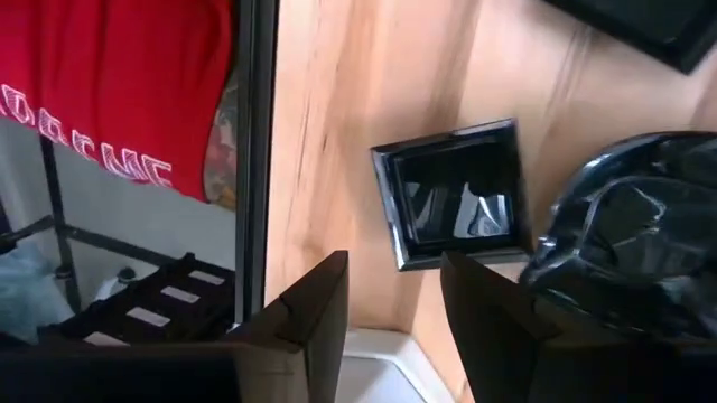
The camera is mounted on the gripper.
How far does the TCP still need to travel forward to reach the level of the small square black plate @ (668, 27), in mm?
I'd say 46 millimetres.

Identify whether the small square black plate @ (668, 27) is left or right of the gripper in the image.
The small square black plate @ (668, 27)? right.

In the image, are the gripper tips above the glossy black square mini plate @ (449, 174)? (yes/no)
No.

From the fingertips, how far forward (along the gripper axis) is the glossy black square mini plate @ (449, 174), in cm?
6.7 centimetres ahead.

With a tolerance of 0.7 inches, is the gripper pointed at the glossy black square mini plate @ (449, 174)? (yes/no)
No.

